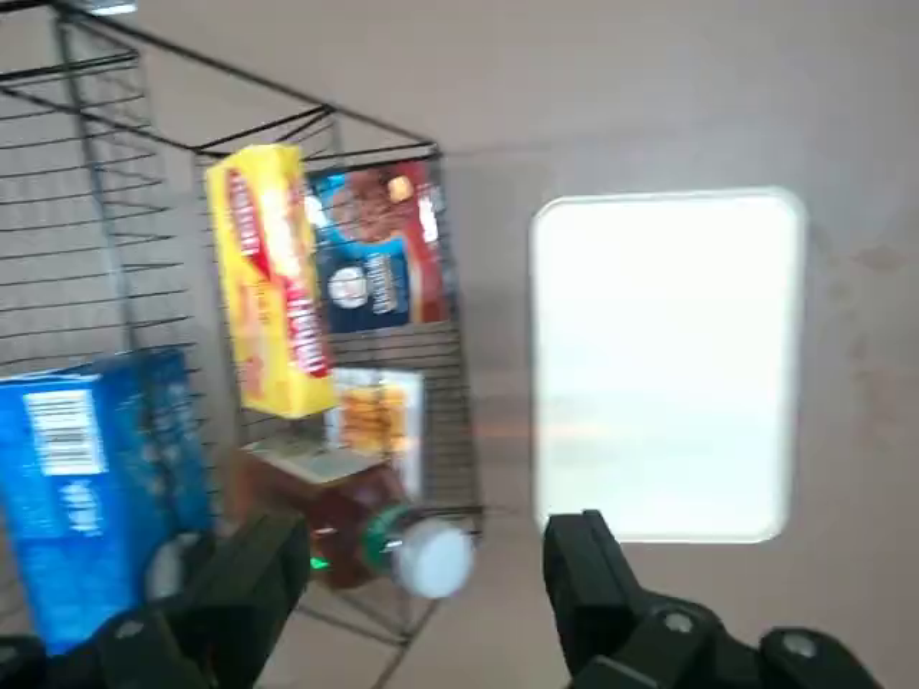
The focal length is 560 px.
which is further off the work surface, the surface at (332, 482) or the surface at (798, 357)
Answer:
The surface at (332, 482)
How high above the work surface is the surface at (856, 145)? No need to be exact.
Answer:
0 millimetres
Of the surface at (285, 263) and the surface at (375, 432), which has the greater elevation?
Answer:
The surface at (285, 263)
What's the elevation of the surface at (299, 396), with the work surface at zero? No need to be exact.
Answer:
213 millimetres
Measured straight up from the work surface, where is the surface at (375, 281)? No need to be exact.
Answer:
60 millimetres
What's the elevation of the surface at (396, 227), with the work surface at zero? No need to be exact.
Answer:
61 millimetres
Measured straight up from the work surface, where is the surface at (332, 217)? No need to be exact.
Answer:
57 millimetres
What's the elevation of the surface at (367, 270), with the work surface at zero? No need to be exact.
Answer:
60 millimetres
